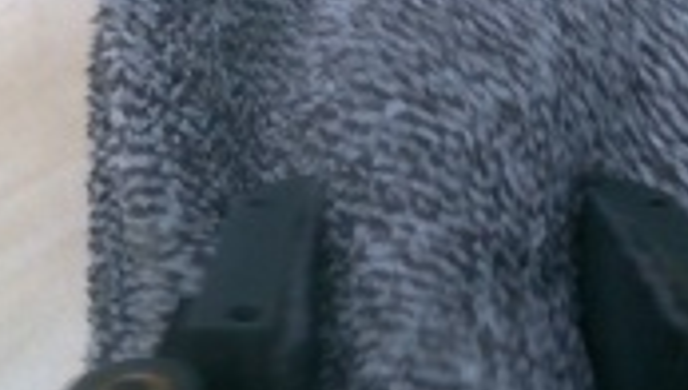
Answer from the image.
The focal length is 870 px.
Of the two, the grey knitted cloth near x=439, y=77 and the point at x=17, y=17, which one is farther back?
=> the point at x=17, y=17
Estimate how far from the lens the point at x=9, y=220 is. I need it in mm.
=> 130 millimetres
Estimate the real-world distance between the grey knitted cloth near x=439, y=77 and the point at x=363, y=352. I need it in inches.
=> 1.4 inches
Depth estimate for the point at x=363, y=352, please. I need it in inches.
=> 3.5 inches
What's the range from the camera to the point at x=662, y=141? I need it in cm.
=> 10.1 centimetres
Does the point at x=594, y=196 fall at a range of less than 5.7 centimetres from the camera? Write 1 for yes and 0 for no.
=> 0
